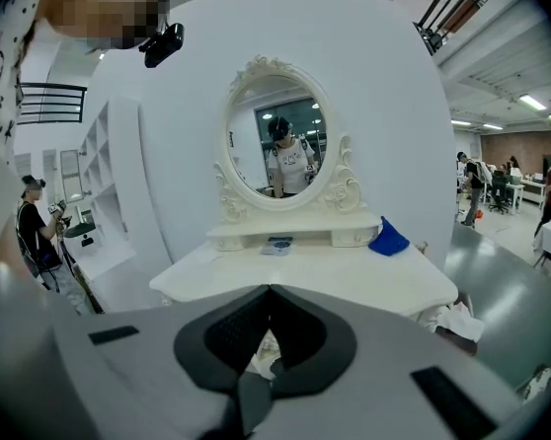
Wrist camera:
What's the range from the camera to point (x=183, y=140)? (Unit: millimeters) About 710 mm
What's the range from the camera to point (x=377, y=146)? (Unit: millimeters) About 504 mm
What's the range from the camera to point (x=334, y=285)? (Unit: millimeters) About 375 mm
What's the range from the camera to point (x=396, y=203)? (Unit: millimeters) About 552 mm
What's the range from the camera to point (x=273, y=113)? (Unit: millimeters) About 572 mm
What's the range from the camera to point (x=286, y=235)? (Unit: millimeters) About 698 mm
